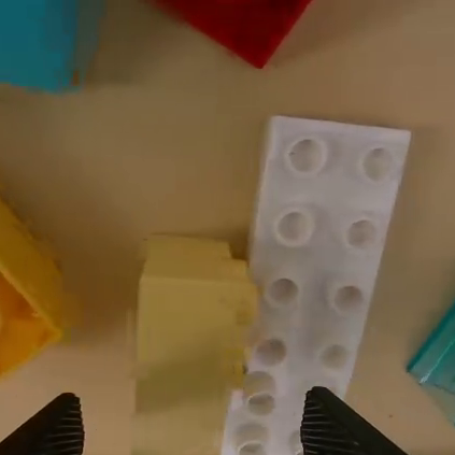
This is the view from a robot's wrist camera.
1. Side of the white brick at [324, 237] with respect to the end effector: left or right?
Right.
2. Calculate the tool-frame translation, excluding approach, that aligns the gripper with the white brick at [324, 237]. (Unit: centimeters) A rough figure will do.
Right by 3 centimeters, then up by 3 centimeters.
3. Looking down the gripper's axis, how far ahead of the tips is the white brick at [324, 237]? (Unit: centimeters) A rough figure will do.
3 centimeters.
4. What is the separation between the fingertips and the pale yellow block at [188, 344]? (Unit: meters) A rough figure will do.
0.02 meters.
